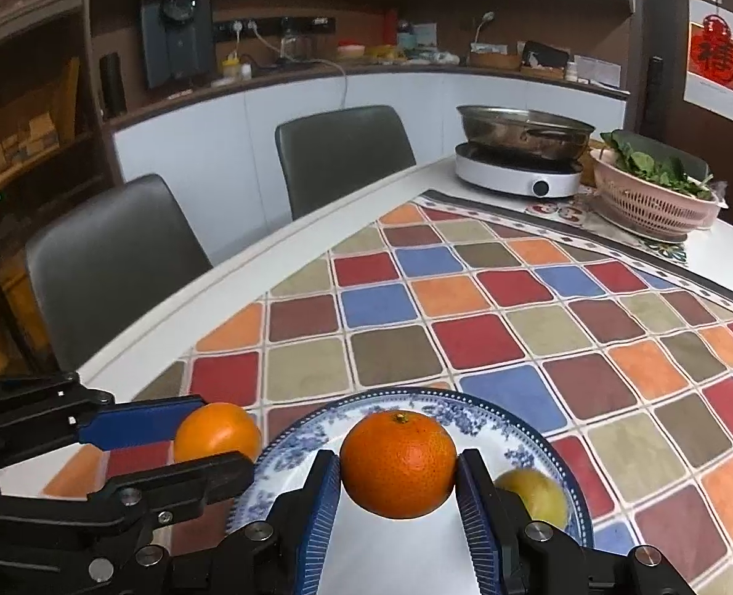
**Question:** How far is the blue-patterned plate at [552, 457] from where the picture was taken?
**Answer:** 205 millimetres

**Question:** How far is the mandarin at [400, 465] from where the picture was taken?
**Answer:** 105 millimetres

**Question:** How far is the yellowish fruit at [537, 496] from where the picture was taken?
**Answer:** 156 millimetres

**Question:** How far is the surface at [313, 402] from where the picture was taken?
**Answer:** 282 millimetres

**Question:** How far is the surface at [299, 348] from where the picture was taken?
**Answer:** 336 millimetres

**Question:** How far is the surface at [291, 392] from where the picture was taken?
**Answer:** 293 millimetres

